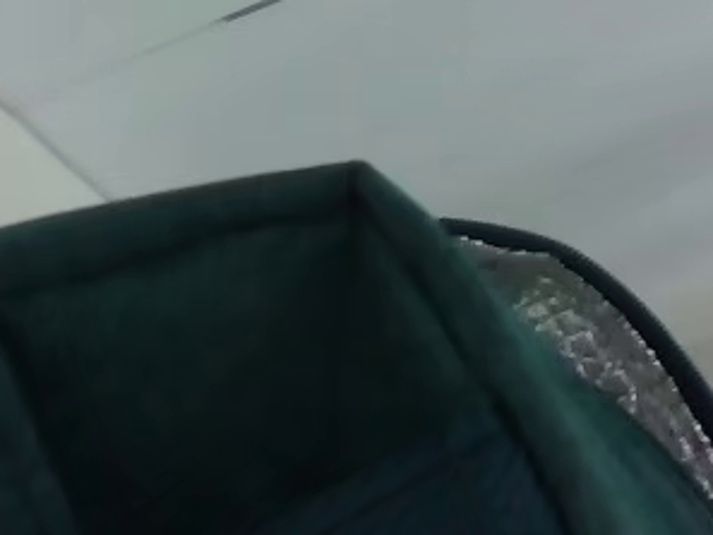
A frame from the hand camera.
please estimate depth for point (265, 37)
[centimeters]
About 61.1 cm.
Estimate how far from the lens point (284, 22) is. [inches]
About 23.8 in.
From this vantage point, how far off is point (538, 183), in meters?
About 0.885 m.
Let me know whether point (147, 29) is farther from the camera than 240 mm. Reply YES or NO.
YES.
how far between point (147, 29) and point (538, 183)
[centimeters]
About 36.6 cm.
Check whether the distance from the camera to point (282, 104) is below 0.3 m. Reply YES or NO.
NO.
